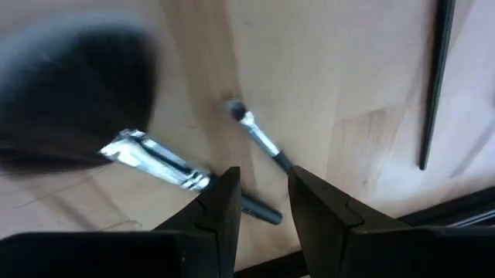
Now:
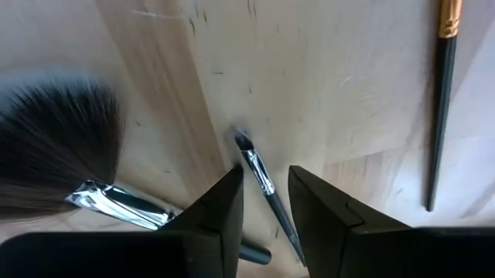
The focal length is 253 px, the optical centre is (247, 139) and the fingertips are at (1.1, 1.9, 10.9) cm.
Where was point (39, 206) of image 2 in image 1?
[75, 158]
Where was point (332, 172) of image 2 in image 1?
[342, 129]
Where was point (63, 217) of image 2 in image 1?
[90, 175]
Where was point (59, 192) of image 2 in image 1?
[94, 144]
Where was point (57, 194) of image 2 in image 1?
[92, 145]
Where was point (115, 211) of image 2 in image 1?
[145, 166]
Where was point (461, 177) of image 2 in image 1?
[451, 135]
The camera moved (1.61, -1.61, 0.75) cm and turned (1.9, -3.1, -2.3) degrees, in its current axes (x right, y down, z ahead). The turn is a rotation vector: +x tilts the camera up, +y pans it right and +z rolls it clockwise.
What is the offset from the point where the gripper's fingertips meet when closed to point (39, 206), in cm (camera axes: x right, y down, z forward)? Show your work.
Same point in image 1: (75, 158)
Lens distortion: small
Without the rotation = (75, 158) rotated by (-1.9, 3.1, 2.3) degrees = (93, 159)
Shift in x = 93 - 39 = 54 px
Pixels from centre = 93 - 247 = -154 px
Depth = (focal length * move right - pixels from centre * move ahead) / shift = (253 * 1.61 - (-154) * 0.75) / 54 = (407.33 - (-115.5)) / 54 = 522.83 / 54 = 9.7 cm
Right of the camera = (x - centre x) * depth / focal length = (39 - 247) * 9.7 / 253 = -8.0 cm
Down from the camera = (y - centre y) * depth / focal length = (206 - 139) * 9.7 / 253 = 2.6 cm
Offset = (right, down, depth) - fingertips = (-8.0, 2.6, 9.7) - (1.1, 1.9, 10.9) = (-9.1, 0.7, -1.2) cm
Between the fingers? no
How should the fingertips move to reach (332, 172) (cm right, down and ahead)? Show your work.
Same point in image 1: (342, 129)
Lens distortion: small
Without the rotation = (342, 129) rotated by (-1.9, 3.1, 2.3) degrees = (358, 141)
Shift in y = 141 - 172 = -31 px
Pixels from centre = 141 - 139 = 2 px
Depth = (focal length * move down - pixels from centre * move ahead) / shift = (253 * (-1.61) - 2 * 0.75) / (-31) = (-407.33 - 1.5) / (-31) = -408.83 / (-31) = 13.2 cm
Right of the camera = (x - centre x) * depth / focal length = (332 - 247) * 13.2 / 253 = 4.4 cm
Down from the camera = (y - centre y) * depth / focal length = (172 - 139) * 13.2 / 253 = 1.7 cm
Offset = (right, down, depth) - fingertips = (4.4, 1.7, 13.2) - (1.1, 1.9, 10.9) = (3.3, -0.2, 2.3) cm
Between the fingers? no
